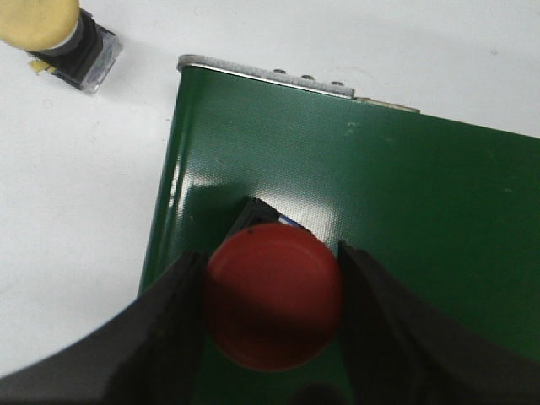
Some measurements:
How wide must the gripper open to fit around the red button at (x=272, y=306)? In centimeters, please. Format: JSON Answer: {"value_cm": 4.0}
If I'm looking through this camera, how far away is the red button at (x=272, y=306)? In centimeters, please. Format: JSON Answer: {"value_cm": 11.1}
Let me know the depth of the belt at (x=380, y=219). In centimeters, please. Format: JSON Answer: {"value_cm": 19.1}
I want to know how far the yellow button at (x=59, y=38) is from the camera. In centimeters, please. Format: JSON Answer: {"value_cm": 18.0}
